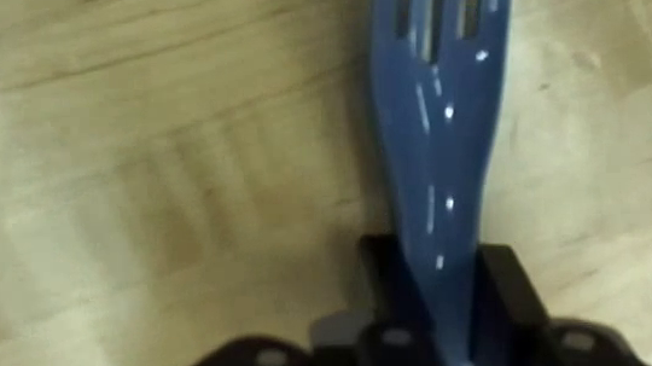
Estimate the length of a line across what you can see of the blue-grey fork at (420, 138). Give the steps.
Actual size ≈ 2.1 cm
Opposite edges: (379, 134), (492, 146)
Size in the image = √((492 − 379)² + (146 − 134)²) = 114 px
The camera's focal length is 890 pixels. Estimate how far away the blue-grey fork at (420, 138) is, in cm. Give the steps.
Depth = focal length × actual size / size in the image = 890 × 2.1 / 114 = 16.4 cm
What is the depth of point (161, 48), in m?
0.170
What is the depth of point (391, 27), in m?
0.160
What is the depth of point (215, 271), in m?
0.177
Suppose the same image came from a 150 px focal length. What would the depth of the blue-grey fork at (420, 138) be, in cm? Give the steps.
Depth = focal length × actual size / size in the image = 150 × 2.1 / 114 = 2.8 cm
